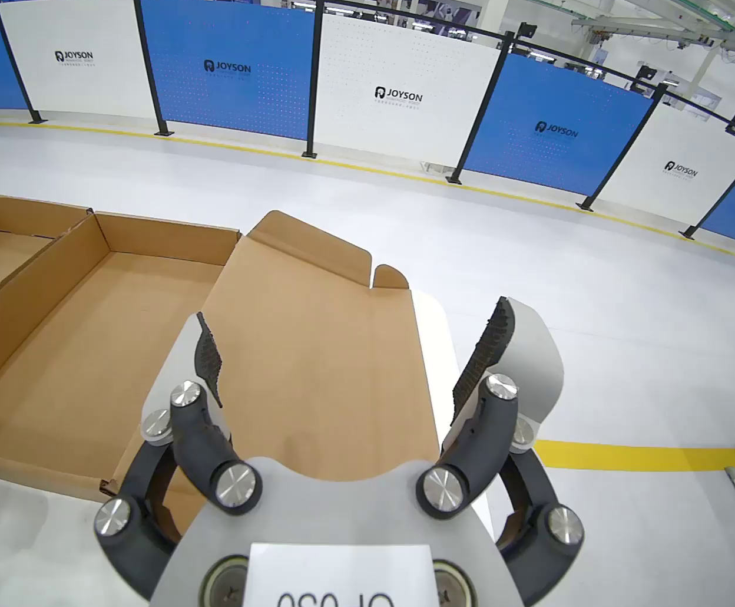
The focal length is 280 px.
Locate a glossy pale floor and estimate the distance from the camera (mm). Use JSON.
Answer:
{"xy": [520, 256], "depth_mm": 1907}

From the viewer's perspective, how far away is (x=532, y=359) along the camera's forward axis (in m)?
0.083

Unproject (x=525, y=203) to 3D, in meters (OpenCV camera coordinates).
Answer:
(1.391, -0.891, 2.596)

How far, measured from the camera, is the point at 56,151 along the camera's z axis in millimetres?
1680

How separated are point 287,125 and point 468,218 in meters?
1.556

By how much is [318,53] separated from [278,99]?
42.0 cm

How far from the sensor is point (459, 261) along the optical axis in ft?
5.624

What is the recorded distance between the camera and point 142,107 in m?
1.996

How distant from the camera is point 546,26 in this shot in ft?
9.605

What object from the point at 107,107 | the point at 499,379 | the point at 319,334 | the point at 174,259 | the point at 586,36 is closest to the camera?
the point at 499,379

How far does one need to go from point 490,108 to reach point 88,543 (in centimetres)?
290.5

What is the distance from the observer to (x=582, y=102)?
2196 millimetres

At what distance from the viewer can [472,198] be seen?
241.0 cm

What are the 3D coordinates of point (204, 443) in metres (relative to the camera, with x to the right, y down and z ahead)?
(-0.042, 0.036, 0.069)

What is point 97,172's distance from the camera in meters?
1.582

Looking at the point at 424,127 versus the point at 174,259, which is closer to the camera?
the point at 174,259

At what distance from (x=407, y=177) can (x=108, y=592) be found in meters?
2.675

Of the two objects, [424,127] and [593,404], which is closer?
[593,404]
